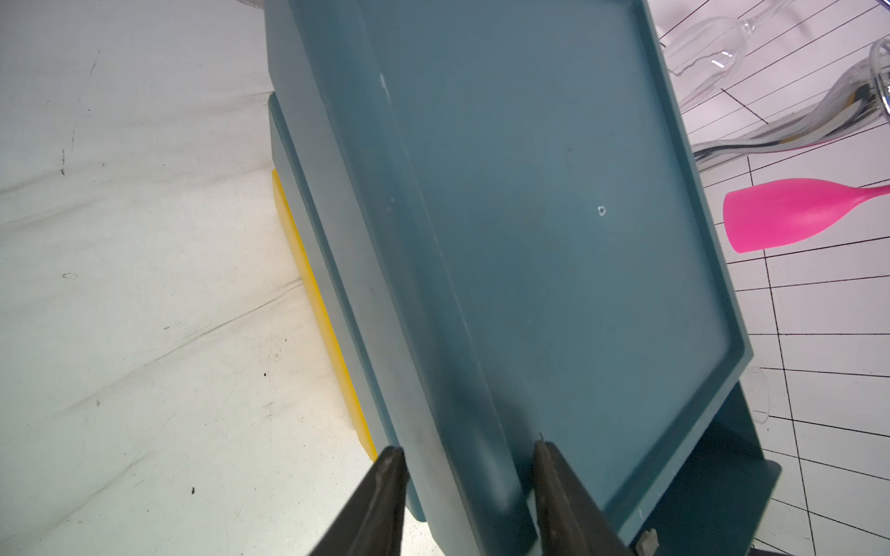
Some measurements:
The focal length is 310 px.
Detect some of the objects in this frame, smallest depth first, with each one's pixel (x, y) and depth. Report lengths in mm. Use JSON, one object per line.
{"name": "clear wine glass", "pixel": [705, 53], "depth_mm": 321}
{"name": "pink plastic wine glass", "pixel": [782, 212], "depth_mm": 370}

